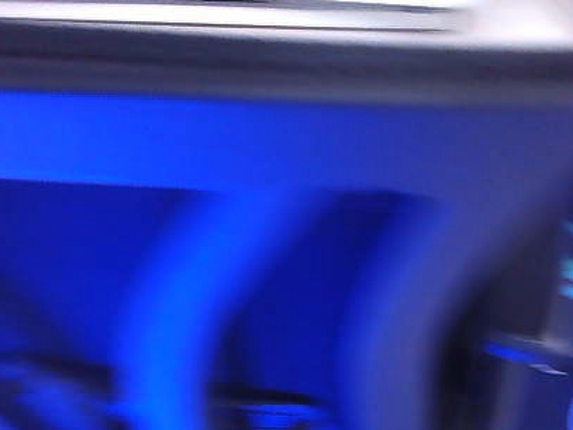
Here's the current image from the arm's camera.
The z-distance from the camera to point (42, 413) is 48.2 centimeters.
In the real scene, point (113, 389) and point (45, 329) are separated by 6.2 centimeters, point to point.
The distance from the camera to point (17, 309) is 43.7 centimeters.
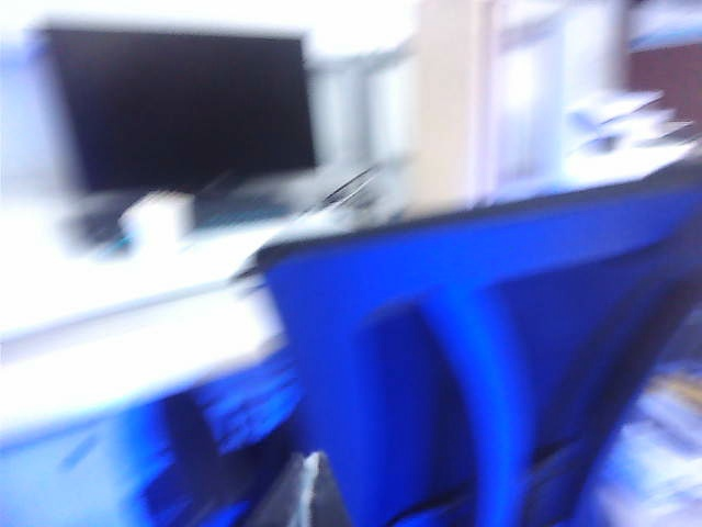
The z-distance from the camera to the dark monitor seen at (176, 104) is 99.9 centimeters.
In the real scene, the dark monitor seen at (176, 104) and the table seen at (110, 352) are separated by 55.8 centimeters, point to point.
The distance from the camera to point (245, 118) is 108.1 centimeters.
